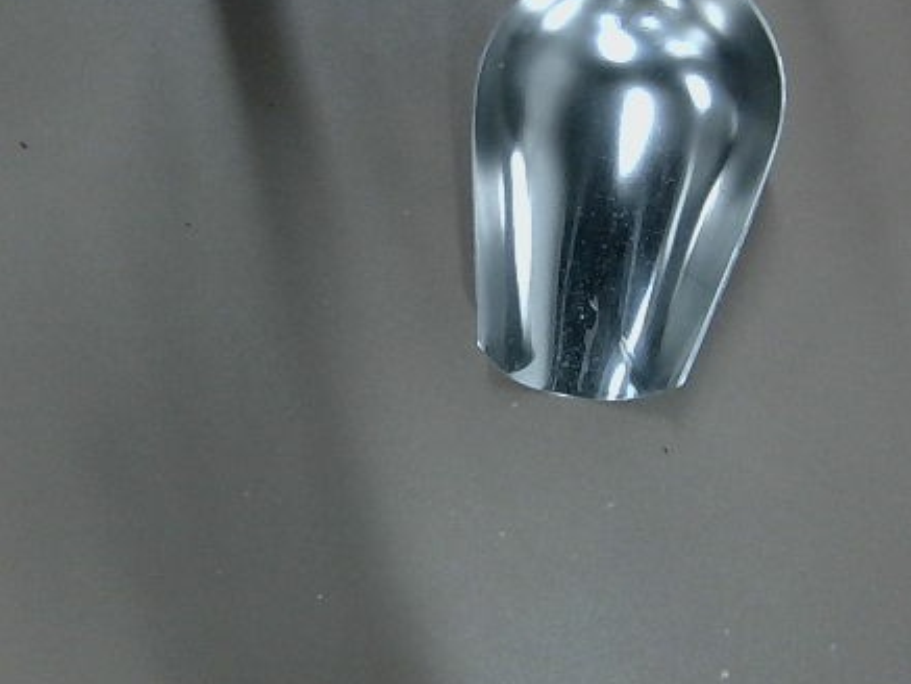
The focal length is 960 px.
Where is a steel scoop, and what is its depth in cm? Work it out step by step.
Location: (628, 96)
Edge pixels: (478, 86), (782, 86)
Apparent size = 782 - 478 = 304 px
Real size ≈ 9.5 cm
Depth = focal length * real size / apparent size = 960 * 9.5 / 304 = 30.0 cm
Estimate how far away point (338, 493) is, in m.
0.336
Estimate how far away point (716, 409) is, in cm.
33.6
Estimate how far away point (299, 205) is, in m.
0.341
